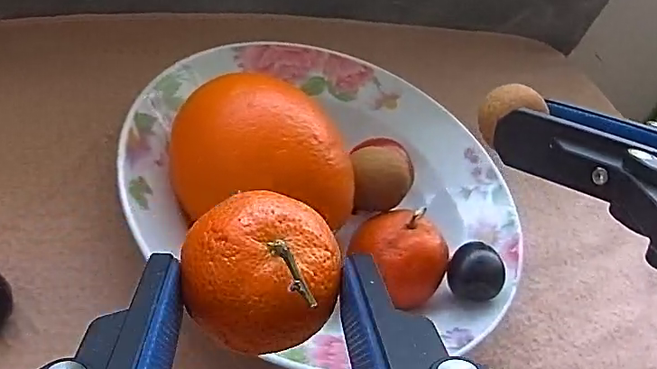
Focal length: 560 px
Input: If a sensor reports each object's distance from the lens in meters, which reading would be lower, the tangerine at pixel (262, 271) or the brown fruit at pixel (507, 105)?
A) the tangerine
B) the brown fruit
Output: A
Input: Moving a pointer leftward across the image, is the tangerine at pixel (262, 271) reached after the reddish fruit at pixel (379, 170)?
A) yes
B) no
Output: A
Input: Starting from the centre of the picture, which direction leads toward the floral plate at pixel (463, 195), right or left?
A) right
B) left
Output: A
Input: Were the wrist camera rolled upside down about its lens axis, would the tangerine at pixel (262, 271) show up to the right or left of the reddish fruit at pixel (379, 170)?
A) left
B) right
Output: B
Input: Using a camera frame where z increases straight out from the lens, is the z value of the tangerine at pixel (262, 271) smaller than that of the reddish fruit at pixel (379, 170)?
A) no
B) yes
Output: B
